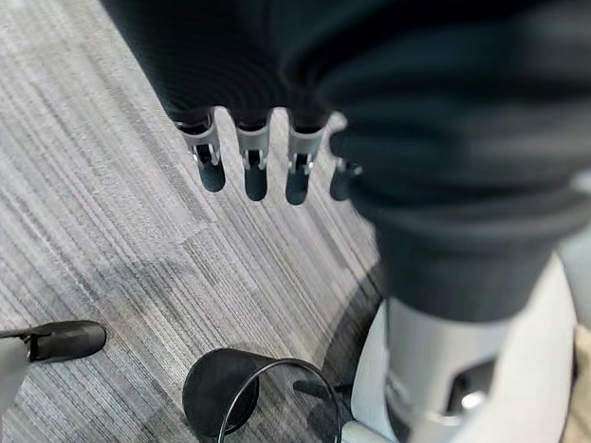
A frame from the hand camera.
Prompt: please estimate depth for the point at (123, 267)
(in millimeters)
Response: 554 mm

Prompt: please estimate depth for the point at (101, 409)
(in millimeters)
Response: 503 mm

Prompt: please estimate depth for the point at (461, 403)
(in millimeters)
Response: 74 mm

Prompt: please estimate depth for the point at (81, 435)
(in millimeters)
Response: 483 mm

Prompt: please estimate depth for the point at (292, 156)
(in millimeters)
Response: 158 mm

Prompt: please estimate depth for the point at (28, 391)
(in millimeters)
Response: 460 mm

